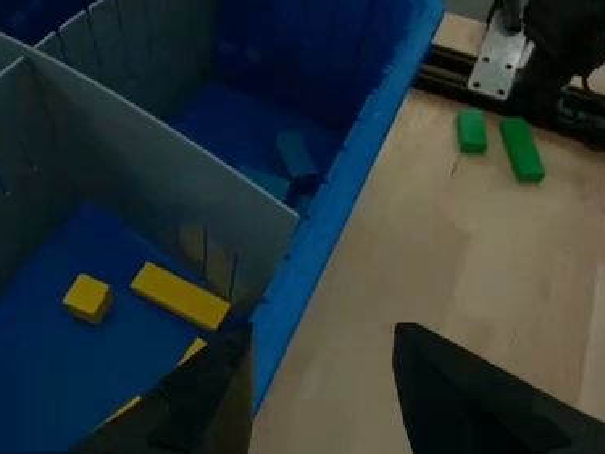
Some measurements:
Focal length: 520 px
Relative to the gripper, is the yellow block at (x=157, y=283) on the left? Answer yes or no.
yes
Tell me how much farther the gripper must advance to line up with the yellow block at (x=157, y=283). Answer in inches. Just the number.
13.5
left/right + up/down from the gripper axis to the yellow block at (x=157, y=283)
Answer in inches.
4.8 left, 5.2 down
